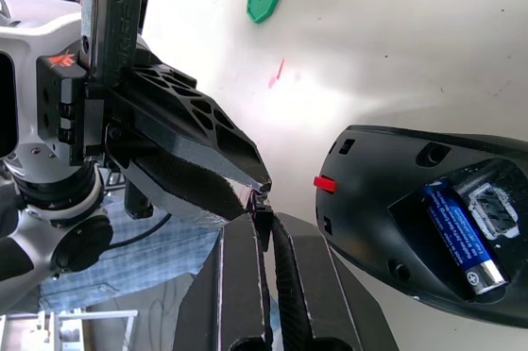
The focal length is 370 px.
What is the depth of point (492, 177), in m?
0.109
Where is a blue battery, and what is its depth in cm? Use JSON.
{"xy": [460, 234], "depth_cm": 11.5}
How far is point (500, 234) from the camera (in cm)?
10.7
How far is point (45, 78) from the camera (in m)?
0.134
